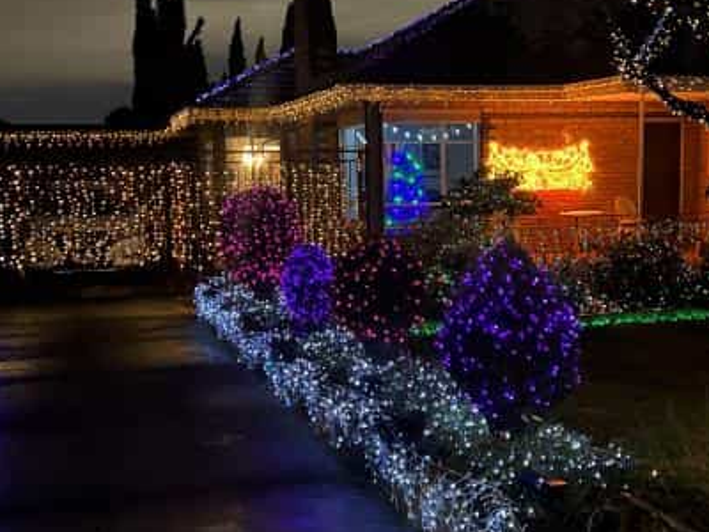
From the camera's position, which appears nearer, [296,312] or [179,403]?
[179,403]

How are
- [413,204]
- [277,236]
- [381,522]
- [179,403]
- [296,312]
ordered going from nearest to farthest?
[381,522], [179,403], [296,312], [277,236], [413,204]

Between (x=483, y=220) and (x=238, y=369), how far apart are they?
5546 mm

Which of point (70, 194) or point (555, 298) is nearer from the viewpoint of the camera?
point (555, 298)

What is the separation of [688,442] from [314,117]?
15428 millimetres

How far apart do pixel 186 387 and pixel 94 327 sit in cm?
546

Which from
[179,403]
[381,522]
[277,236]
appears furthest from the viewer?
[277,236]

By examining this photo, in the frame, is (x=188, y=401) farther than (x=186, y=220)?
No

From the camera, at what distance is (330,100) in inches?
710

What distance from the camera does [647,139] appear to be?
65.3 feet

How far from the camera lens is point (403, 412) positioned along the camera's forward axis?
752 cm

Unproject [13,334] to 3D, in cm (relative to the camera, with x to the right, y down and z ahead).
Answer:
(-505, 101, 1571)

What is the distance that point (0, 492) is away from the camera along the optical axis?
24.6 ft

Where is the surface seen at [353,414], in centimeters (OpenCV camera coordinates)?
(-1, 113, 802)

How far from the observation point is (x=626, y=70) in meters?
10.1

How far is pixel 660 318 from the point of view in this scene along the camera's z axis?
14617 mm

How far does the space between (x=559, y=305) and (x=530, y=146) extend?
458 inches

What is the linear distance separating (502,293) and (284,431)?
2582 millimetres

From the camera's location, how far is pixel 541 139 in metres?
18.9

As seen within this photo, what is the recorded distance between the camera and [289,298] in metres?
13.0

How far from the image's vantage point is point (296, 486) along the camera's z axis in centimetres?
748

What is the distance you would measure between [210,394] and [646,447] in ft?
15.7

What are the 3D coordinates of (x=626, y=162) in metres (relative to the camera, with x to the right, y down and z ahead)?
(5.03, -1.92, 19.39)
